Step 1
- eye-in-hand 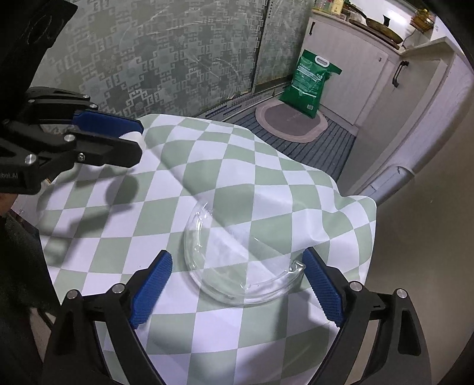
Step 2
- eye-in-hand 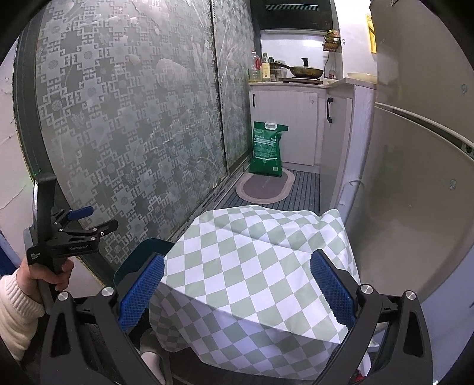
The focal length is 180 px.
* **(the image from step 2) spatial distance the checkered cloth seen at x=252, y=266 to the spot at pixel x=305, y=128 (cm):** 127.2
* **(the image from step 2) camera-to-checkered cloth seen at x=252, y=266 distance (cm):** 26.6
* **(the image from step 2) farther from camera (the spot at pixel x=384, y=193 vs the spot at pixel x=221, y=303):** spot at pixel x=384, y=193
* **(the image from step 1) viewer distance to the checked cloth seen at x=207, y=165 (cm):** 14.6
